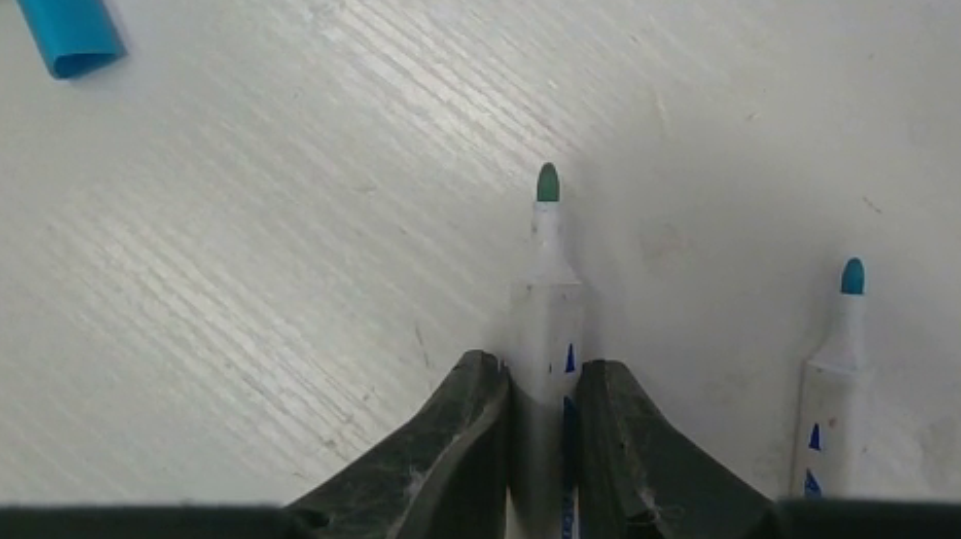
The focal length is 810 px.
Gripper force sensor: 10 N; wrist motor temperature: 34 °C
Which one's nearer to the gripper jaws — the teal-tipped pen at <836, 387> or the green-tipped pen at <550, 408>? Use a full sentence.
In the comparison of the teal-tipped pen at <836, 387> and the green-tipped pen at <550, 408>, the gripper's nearest is the green-tipped pen.
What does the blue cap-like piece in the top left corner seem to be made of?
Plastic
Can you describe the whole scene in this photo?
A dark two-fingered gripper reaches in from the bottom edge and holds a white marker with a green tip. A second white marker with a blue-teal tip is at the right, and a blue cap-like piece is in the top left corner. Everything is seen against a pale, shiny surface with streaks and small marks.
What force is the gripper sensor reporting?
The gripper force sensor reports 10 N.
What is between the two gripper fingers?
A white marker with a green tip is between the gripper fingers.
